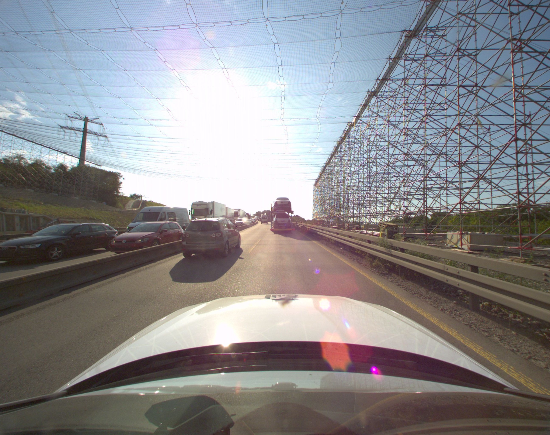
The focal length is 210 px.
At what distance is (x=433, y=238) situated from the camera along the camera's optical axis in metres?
18.3

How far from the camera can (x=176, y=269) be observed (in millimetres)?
6335

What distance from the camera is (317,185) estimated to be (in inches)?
2761

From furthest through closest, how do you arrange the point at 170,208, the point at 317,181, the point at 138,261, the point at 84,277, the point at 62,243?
the point at 317,181, the point at 170,208, the point at 62,243, the point at 138,261, the point at 84,277

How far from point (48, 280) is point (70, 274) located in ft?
1.59

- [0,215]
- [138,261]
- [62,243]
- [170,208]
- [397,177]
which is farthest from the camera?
[0,215]

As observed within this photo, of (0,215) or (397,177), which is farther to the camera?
(0,215)

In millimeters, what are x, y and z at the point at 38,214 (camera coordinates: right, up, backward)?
(-65260, 452, -55894)

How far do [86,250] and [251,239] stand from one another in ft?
28.5

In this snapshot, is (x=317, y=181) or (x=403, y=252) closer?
(x=403, y=252)

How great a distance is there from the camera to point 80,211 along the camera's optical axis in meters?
75.8

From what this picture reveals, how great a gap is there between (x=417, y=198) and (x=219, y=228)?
65.3 ft

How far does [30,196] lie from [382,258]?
10804 cm

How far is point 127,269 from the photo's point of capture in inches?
252

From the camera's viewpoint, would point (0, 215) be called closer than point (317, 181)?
Yes

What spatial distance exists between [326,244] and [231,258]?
19.3 feet

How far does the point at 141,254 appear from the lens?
720 centimetres

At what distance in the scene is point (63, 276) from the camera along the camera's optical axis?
180 inches

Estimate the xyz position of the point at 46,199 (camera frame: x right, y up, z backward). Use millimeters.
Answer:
(-83764, 6019, -74184)

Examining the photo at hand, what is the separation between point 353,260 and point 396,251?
2.41 meters

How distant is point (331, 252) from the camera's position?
8940 millimetres

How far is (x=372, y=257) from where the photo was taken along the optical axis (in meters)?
6.80

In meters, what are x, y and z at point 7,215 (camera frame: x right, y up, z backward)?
(-57.59, 0.24, -43.75)
